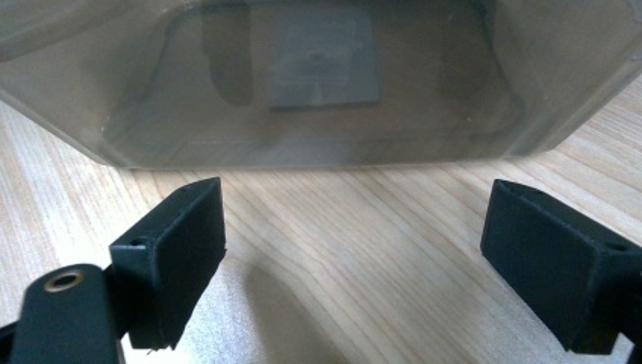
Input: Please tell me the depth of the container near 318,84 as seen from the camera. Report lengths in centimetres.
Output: 8 cm
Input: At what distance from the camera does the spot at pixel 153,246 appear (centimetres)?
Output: 6 cm
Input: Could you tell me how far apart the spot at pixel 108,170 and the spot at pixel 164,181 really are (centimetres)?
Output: 4 cm
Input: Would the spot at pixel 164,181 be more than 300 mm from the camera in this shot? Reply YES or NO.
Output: NO
